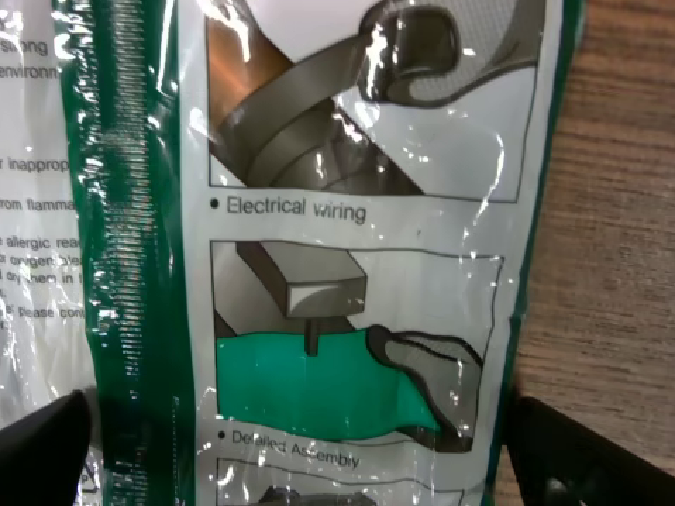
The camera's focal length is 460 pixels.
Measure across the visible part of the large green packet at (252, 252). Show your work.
True size ≈ 8.3 cm
Endpoints: (83, 252), (529, 252)
Apparent size = 529 - 83 = 446 px
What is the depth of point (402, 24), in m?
0.072
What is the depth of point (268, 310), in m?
0.083
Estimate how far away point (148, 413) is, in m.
0.090
